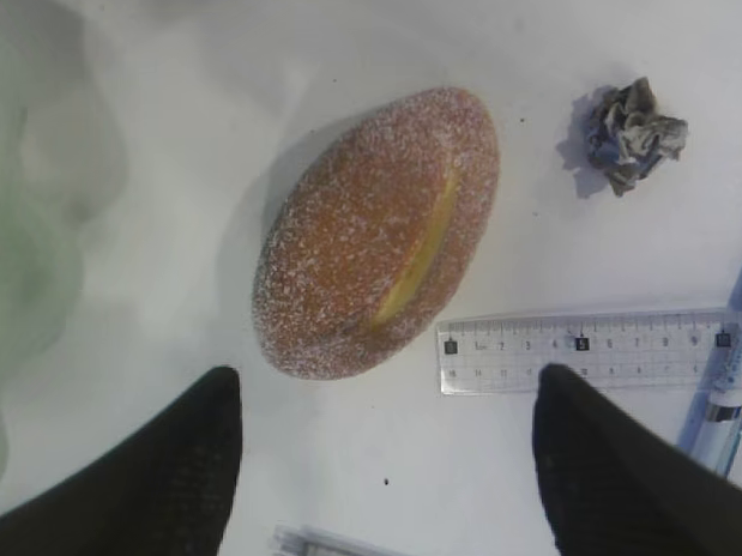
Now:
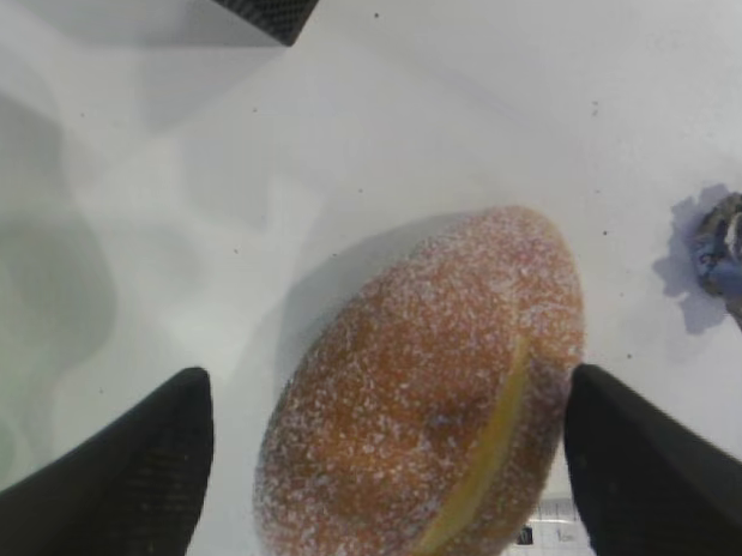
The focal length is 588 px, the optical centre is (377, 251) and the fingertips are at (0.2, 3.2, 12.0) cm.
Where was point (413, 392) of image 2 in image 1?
[376, 199]
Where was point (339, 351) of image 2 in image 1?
[323, 174]
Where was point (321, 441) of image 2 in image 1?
[310, 234]
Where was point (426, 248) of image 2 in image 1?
[388, 107]
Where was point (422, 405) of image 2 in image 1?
[382, 208]
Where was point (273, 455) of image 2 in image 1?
[273, 250]
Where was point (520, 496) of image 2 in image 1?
[446, 273]
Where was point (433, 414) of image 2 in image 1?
[390, 215]
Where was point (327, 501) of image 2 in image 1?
[313, 276]
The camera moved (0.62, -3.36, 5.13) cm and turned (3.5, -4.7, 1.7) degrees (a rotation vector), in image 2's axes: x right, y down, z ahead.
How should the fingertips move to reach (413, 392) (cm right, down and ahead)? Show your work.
Same point in image 1: (376, 199)
Lens distortion: small
Corrected for the turn = (376, 199) rotated by (-3.5, 4.7, -1.7) degrees = (423, 234)
Parallax in y = 234 - 392 = -158 px
Pixels from centre = 234 - 251 = -17 px
Depth = (focal length * move down - pixels from centre * move ahead) / parallax = (588 * (-3.36) - (-17) * 5.13) / (-158) = (-1975.68 - (-87.21)) / (-158) = -1888.47 / (-158) = 12.0 cm
Right of the camera = (x - centre x) * depth / focal length = (413 - 377) * 12.0 / 588 = 0.7 cm
Down from the camera = (y - centre y) * depth / focal length = (392 - 251) * 12.0 / 588 = 2.9 cm
Offset = (right, down, depth) - fingertips = (0.7, 2.9, 12.0) - (0.2, 3.2, 12.0) = (0.5, -0.3, 0.0) cm
Is that point where the fingertips would close? yes
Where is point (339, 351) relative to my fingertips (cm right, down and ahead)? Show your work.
Same point in image 1: (323, 174)
Lens distortion: small
Corrected for the turn = (323, 174) rotated by (-3.5, 4.7, -1.7) degrees = (370, 211)
Parallax in y = 211 - 351 = -140 px
Pixels from centre = 211 - 251 = -40 px
Depth = (focal length * move down - pixels from centre * move ahead) / parallax = (588 * (-3.36) - (-40) * 5.13) / (-140) = (-1975.68 - (-205.2)) / (-140) = -1770.48 / (-140) = 12.6 cm
Right of the camera = (x - centre x) * depth / focal length = (339 - 377) * 12.6 / 588 = -0.8 cm
Down from the camera = (y - centre y) * depth / focal length = (351 - 251) * 12.6 / 588 = 2.1 cm
Offset = (right, down, depth) - fingertips = (-0.8, 2.1, 12.6) - (0.2, 3.2, 12.0) = (-1.0, -1.1, 0.6) cm
Is that point where the fingertips would close? maybe
